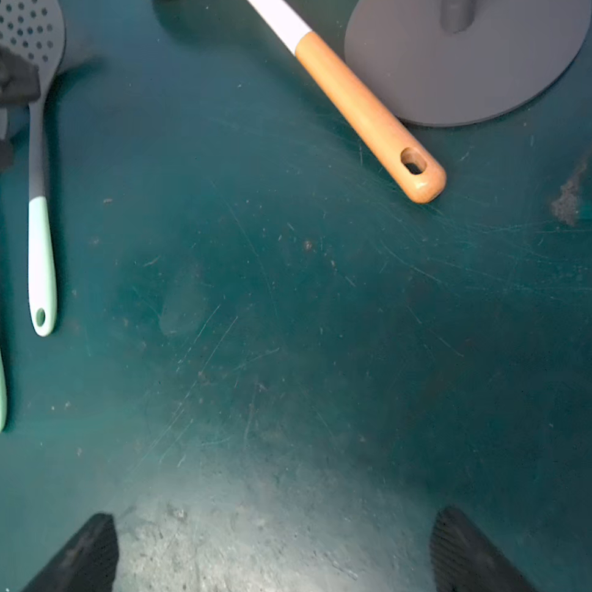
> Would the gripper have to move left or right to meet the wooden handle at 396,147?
Right, I think.
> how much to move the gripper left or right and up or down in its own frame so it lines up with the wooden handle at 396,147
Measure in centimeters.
Move 7.4 cm right and 5.8 cm up.
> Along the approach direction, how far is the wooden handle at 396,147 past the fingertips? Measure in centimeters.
Around 18.1 cm forward.
